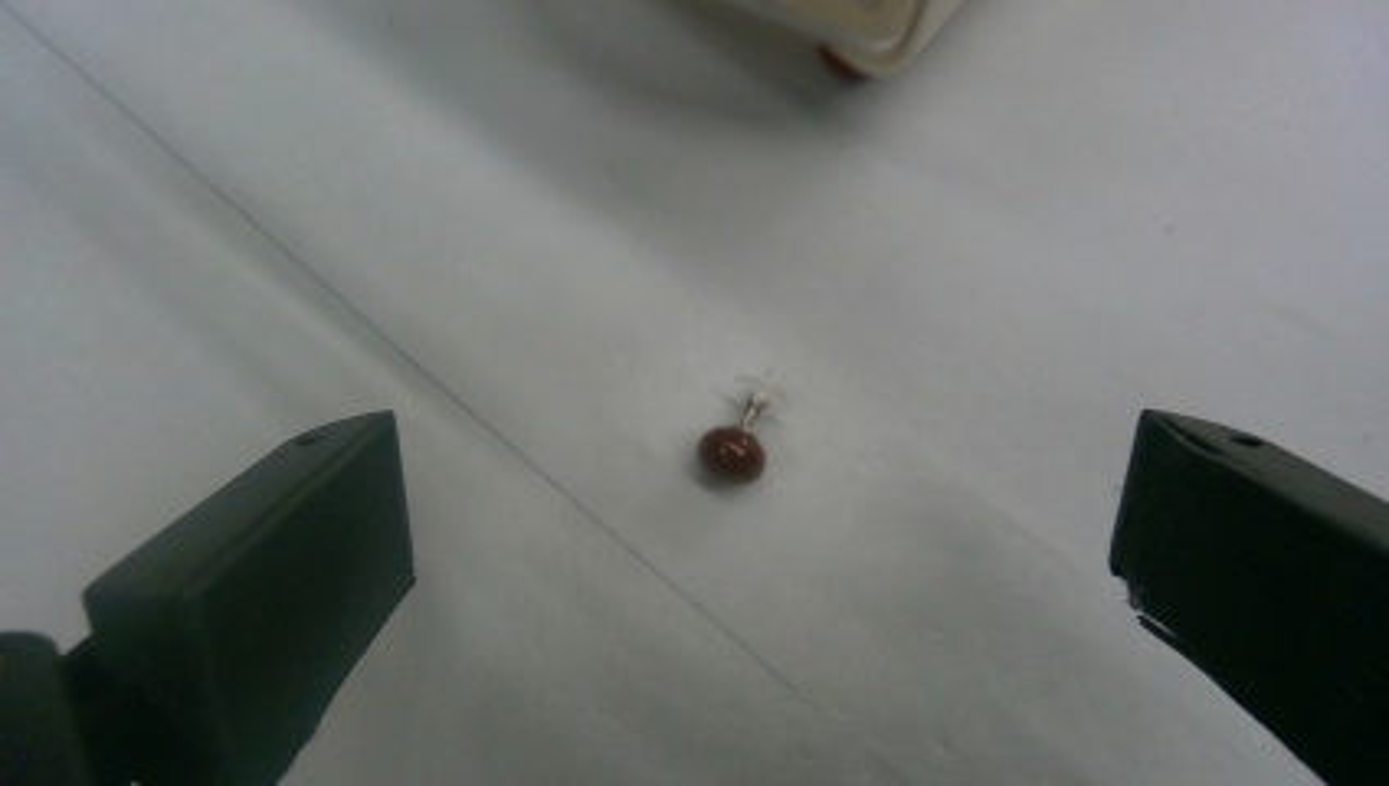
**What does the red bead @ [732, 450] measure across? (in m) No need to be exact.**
0.01 m

